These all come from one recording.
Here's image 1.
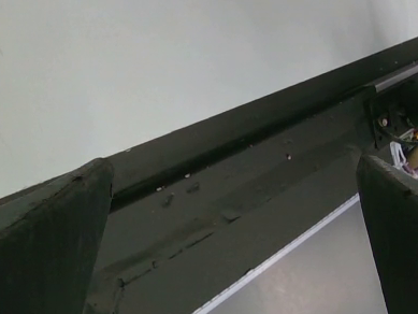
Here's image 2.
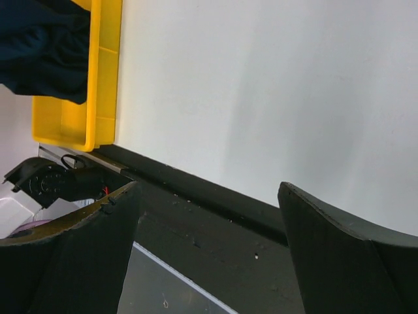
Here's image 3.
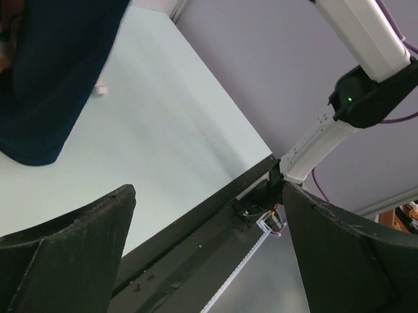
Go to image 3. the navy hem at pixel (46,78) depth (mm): 318
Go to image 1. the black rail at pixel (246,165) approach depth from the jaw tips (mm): 146
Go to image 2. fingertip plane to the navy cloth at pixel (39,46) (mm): 323
